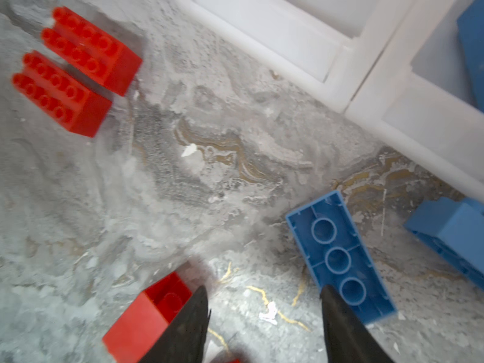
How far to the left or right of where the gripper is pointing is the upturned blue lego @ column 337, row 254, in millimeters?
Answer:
Right 43 millimeters
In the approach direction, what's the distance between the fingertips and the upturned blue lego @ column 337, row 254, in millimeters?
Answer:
Approx. 25 millimeters
